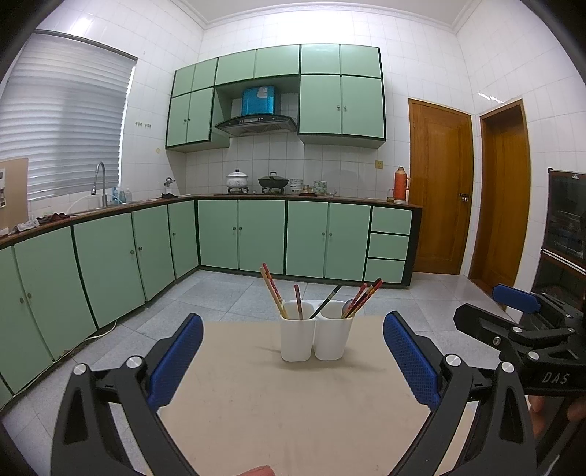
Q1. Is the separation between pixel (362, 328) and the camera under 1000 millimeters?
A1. Yes

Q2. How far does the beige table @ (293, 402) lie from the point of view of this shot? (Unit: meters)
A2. Looks like 0.342 meters.

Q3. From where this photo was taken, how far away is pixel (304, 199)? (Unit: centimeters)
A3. 187.8 centimeters from the camera.

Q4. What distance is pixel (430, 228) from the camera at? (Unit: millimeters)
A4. 2235 millimeters or so.

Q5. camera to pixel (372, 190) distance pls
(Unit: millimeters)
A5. Around 2249 millimeters.

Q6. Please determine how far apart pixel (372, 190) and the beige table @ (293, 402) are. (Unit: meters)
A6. About 2.275 meters.

